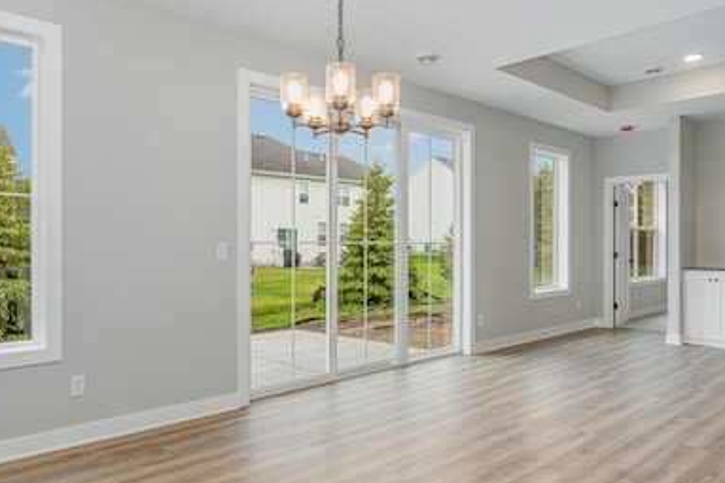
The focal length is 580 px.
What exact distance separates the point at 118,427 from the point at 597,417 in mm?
3243

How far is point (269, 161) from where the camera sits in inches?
185

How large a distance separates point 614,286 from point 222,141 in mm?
6369

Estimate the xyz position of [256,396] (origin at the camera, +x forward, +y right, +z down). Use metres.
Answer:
(4.55, -0.84, 1.23)

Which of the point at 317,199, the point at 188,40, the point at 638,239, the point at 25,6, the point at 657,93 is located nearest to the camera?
the point at 25,6

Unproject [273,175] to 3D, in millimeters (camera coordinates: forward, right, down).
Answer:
(4721, -725, -539)

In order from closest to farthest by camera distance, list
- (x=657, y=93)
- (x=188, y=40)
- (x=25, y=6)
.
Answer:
(x=25, y=6)
(x=188, y=40)
(x=657, y=93)

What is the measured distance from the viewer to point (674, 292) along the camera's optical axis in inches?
269

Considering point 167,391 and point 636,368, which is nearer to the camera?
point 167,391

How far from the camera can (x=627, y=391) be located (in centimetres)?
471

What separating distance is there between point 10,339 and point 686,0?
478cm

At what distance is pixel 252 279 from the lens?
453 cm

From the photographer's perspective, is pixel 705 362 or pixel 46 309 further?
pixel 705 362

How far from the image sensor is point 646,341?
6.99m

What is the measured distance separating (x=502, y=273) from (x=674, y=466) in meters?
3.75

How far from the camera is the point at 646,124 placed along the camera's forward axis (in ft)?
24.2

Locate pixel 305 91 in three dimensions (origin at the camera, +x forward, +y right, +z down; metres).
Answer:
(2.92, -0.29, -0.75)

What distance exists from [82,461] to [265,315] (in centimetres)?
173

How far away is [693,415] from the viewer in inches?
159

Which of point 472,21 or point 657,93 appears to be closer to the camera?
point 472,21

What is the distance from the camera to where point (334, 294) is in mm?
5094

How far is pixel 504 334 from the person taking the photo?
22.3ft

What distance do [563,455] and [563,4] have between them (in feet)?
9.57
